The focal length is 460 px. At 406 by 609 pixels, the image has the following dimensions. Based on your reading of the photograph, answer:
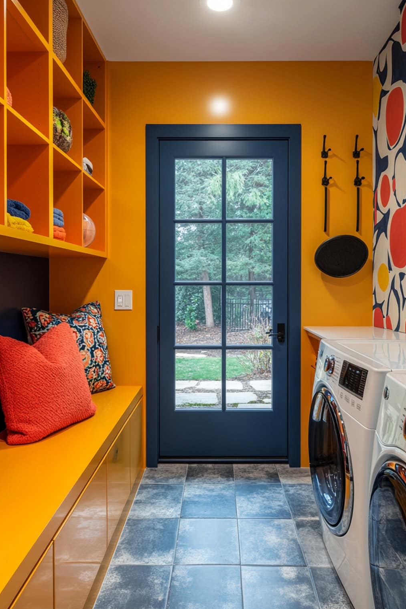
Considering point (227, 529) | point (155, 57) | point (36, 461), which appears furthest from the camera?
point (155, 57)

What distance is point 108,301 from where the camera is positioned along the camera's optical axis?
2.85 meters

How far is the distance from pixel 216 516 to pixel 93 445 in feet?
2.79

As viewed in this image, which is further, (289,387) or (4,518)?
(289,387)

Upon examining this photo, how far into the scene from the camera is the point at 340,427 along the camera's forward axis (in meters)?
1.62

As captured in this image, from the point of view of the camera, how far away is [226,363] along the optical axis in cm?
286

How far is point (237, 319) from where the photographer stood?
285 centimetres

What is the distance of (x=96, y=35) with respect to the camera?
2.54 m

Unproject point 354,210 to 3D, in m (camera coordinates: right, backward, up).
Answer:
(0.93, -2.77, 0.58)

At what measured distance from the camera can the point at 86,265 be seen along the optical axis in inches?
112

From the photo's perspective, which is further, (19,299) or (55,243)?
(19,299)

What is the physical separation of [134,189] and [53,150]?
39.2 inches

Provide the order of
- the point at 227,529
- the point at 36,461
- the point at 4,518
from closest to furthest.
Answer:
the point at 4,518
the point at 36,461
the point at 227,529

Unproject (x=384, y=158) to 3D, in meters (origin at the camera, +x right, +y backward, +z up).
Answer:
(1.03, -2.52, 0.82)

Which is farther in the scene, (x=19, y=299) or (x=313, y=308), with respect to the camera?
(x=313, y=308)

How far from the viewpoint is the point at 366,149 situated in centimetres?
275

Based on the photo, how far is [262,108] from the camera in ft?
9.09

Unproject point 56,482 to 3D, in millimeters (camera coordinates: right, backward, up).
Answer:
(-454, -1441, -553)

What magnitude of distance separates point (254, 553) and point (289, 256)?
64.0 inches

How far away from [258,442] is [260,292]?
941 mm

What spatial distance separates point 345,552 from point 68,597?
3.02 feet

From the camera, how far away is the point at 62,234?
2.06 m

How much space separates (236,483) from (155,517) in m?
0.56
